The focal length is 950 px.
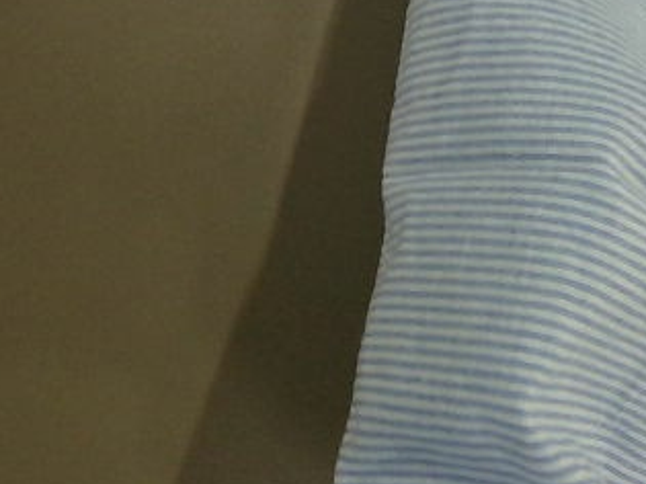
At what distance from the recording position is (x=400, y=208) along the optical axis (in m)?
0.193

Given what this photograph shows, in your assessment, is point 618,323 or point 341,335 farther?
point 341,335

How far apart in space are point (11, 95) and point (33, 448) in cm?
7.8

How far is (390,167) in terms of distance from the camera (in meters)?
0.198

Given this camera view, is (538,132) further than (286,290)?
No

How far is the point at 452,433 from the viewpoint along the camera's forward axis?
0.180 m

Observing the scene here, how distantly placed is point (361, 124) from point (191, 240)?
4.8cm

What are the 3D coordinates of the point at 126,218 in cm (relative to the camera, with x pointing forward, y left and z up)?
(21.5, 4.4, 0.5)

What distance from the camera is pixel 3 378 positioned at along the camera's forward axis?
214 millimetres

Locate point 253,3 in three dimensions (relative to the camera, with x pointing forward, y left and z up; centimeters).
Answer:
(21.6, 1.6, 5.5)

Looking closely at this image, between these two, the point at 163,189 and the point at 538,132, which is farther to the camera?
the point at 163,189

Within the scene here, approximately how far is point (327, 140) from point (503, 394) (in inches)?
2.95

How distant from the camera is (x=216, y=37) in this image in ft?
0.707

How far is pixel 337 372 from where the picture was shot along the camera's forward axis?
224mm

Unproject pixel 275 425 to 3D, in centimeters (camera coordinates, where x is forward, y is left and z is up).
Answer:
(22.3, 1.1, -4.2)

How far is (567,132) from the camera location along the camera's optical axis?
0.192 m

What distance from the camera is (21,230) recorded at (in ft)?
0.697

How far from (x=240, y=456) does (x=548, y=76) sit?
0.358 ft

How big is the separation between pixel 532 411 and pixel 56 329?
10.5 centimetres

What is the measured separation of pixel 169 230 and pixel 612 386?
101 mm

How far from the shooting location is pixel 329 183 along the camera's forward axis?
221mm
